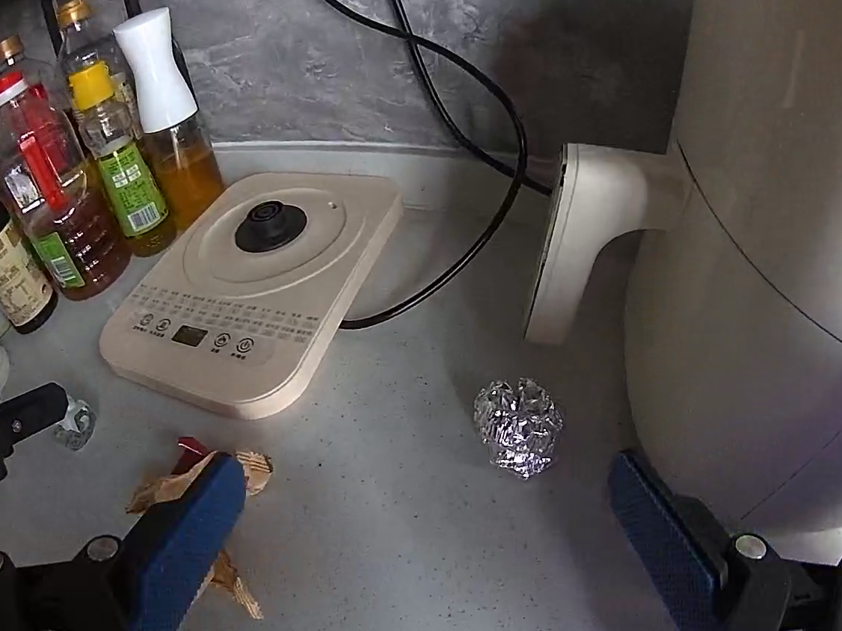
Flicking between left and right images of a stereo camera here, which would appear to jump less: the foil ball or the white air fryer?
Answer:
The foil ball.
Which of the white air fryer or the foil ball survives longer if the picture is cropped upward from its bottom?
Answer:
The white air fryer.
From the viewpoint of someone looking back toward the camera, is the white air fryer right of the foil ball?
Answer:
No.
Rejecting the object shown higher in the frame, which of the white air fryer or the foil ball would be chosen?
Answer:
The foil ball.
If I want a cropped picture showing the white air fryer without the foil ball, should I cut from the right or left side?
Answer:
Left.
